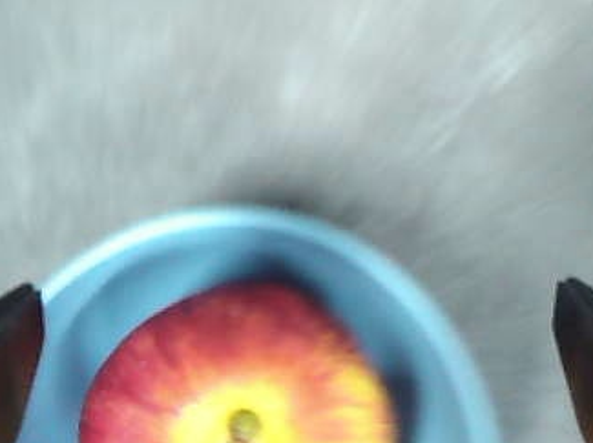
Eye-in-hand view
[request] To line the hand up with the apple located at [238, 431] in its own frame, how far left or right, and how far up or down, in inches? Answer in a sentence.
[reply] Aligning the claw with the apple located at [238, 431] in the gripper's own frame takes 0.5 inches left and 2.0 inches down.
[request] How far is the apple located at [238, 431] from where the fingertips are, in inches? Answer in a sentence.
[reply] Measured at the fingertips, my distance to the apple located at [238, 431] is 2.3 inches.
